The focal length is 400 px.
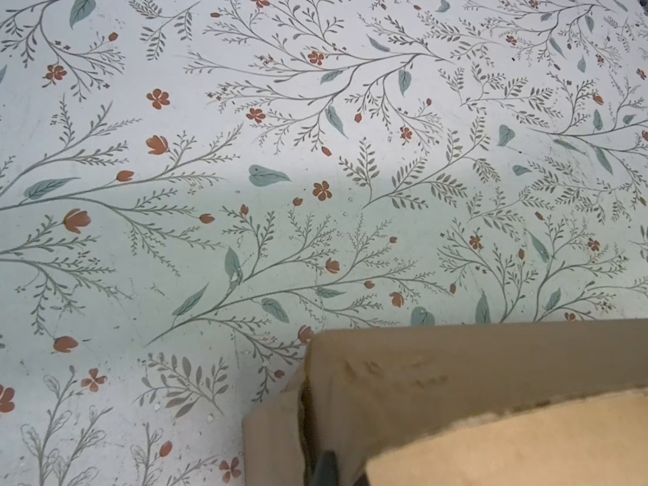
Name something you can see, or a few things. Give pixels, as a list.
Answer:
- cardboard box (571,476)

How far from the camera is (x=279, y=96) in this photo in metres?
0.350

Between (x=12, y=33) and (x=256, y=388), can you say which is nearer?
(x=256, y=388)

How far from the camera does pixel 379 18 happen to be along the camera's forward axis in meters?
0.424

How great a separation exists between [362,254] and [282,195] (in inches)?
3.01

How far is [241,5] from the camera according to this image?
0.377 meters

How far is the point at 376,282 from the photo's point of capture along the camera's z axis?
12.24 inches

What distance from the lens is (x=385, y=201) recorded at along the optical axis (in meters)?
0.341

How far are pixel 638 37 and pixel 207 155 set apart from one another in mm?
635

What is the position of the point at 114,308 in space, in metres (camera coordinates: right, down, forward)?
(-0.130, 0.038, 0.255)

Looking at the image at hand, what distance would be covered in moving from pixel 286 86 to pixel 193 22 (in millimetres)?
94

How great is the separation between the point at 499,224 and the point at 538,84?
0.201m

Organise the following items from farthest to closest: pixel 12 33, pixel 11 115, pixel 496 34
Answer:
pixel 496 34 > pixel 12 33 > pixel 11 115

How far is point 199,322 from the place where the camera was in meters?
0.265

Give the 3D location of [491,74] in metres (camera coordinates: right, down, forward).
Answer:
(0.187, -0.174, 0.442)

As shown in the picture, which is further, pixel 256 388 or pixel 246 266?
pixel 246 266

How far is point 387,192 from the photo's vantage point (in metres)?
0.345

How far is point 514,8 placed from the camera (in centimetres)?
50.2
